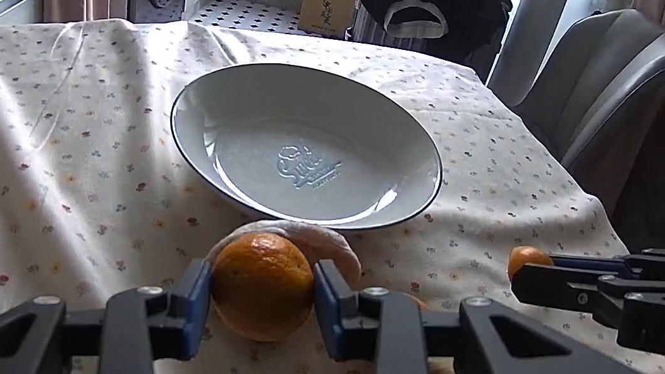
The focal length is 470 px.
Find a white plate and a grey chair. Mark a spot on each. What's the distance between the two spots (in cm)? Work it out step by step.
White plate: pixel (208, 110), depth ≈ 37.7 cm
Grey chair: pixel (606, 79), depth ≈ 97.3 cm
Difference across the image ≈ 95.5 cm
Depth difference = 97.3 - 37.7 = 59.6 cm
Total distance = sqrt(difference across the image^2 + depth difference^2) = sqrt(95.5^2 + 59.6^2) = 112.6 cm
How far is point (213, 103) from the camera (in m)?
0.38
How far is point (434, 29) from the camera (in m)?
1.23
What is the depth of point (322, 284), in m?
0.13
